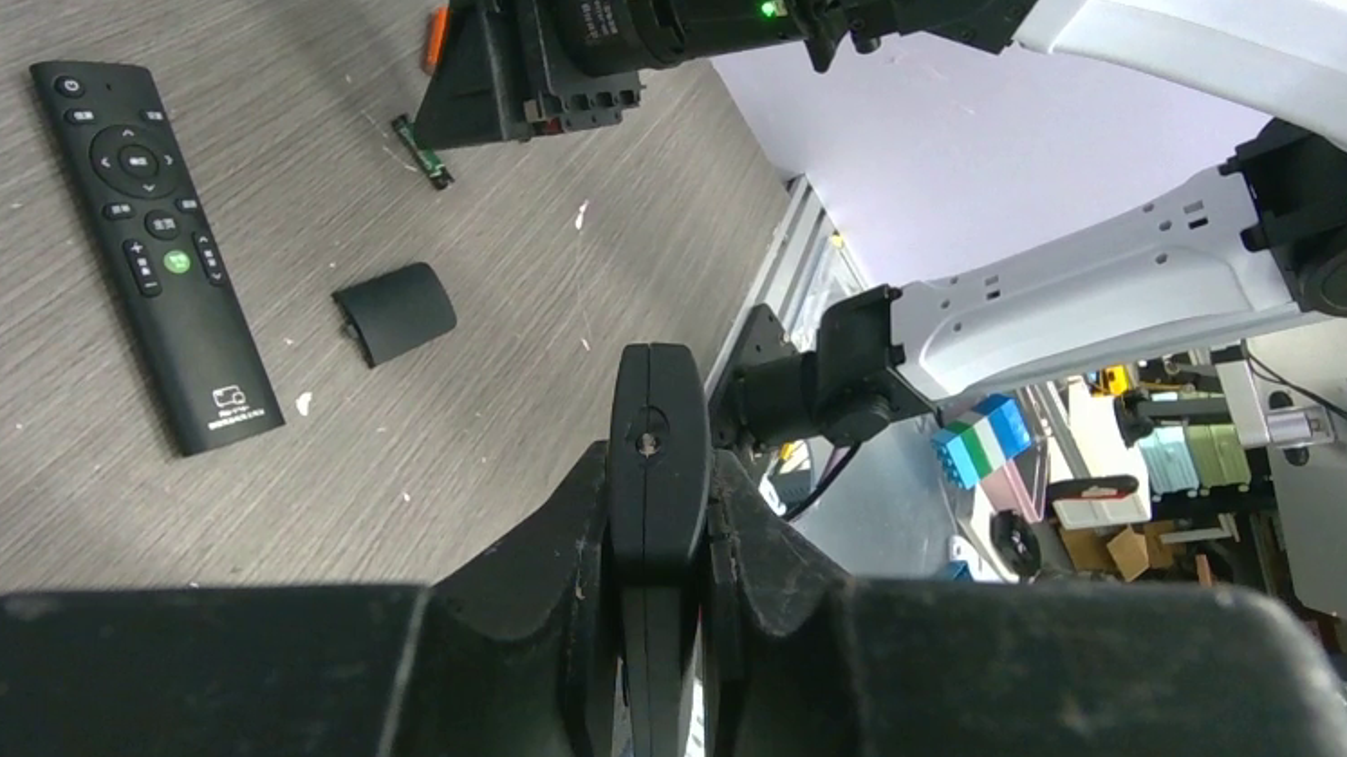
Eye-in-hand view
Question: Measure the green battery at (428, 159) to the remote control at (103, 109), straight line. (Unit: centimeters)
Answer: about 15.4 cm

